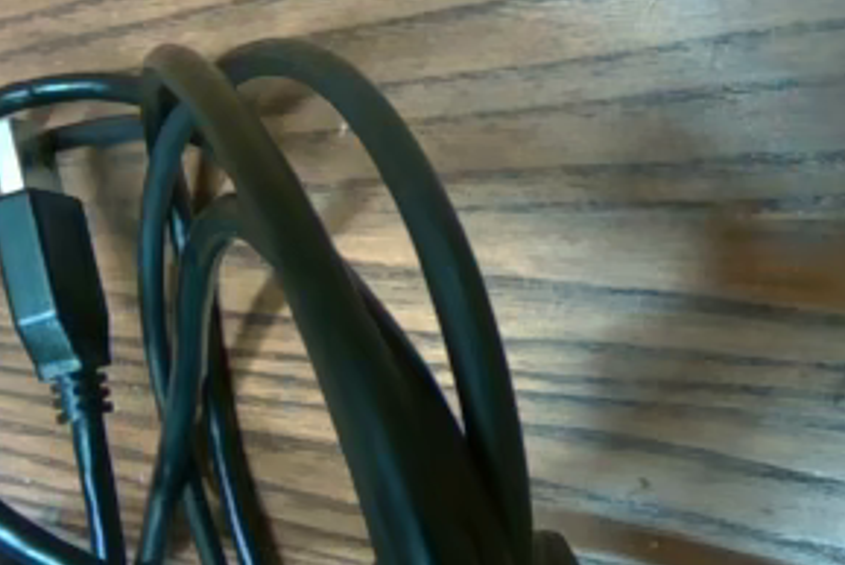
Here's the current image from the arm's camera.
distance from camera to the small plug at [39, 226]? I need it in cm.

The depth is 14.5 cm.

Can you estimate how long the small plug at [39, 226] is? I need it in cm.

It's 5.0 cm long.

